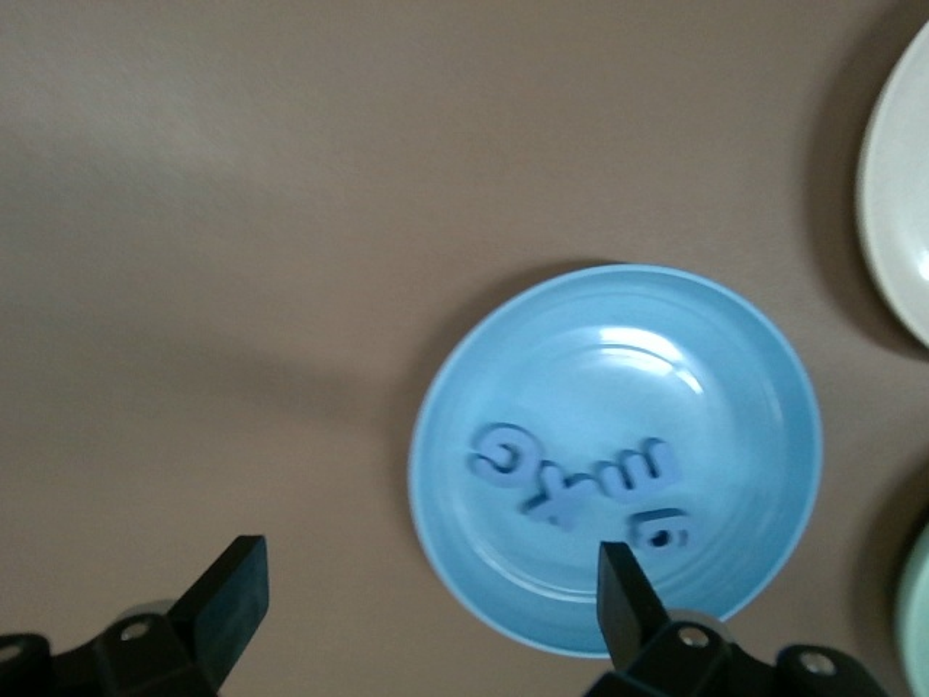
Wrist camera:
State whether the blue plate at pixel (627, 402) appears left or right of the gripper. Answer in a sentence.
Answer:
In this image, the blue plate at pixel (627, 402) sits on the gripper's right.
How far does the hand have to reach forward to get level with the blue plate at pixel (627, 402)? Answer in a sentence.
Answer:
Counting only the direction the gripper points, the blue plate at pixel (627, 402) is ahead of the jaw tips by 122mm.
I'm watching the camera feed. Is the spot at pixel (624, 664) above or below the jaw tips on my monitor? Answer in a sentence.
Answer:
The spot at pixel (624, 664) appears below the jaw tips in the image.
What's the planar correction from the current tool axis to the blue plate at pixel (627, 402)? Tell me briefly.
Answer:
Move 90mm right and 27mm up.
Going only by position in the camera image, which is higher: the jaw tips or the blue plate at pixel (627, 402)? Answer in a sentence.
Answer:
In the camera image, the blue plate at pixel (627, 402) appears higher than the jaw tips.
